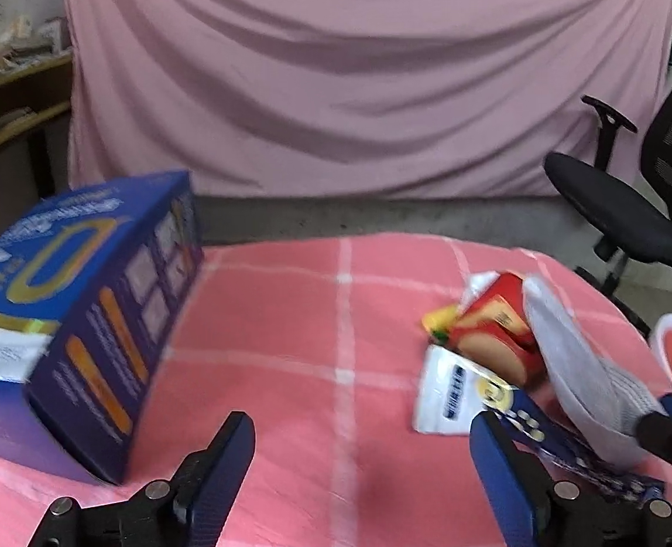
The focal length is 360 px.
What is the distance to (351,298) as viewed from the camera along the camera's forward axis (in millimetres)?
252

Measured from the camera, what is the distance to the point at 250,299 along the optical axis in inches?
9.31

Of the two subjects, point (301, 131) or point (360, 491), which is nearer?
point (360, 491)

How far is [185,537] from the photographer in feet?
0.18

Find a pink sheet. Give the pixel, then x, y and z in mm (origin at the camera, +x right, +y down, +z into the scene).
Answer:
(357, 58), at (47, -559, 808)

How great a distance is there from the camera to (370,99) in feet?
2.87

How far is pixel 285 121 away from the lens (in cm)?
89.4

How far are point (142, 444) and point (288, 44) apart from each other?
919mm

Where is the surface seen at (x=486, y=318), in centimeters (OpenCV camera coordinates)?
(8.4, 2.4, 18.7)

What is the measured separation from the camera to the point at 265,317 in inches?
8.69

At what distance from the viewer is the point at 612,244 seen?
0.72 metres

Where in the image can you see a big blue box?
(59, 310)

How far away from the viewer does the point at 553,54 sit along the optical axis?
30.33 inches

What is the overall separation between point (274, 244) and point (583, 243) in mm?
1373

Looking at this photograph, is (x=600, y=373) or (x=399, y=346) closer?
(x=600, y=373)

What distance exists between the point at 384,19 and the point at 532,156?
587 mm

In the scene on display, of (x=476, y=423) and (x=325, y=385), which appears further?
(x=325, y=385)

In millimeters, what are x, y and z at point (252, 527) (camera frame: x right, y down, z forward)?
(-35, 97, 112)

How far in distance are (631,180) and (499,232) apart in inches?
21.67

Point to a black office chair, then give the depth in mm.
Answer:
(626, 207), 593 mm
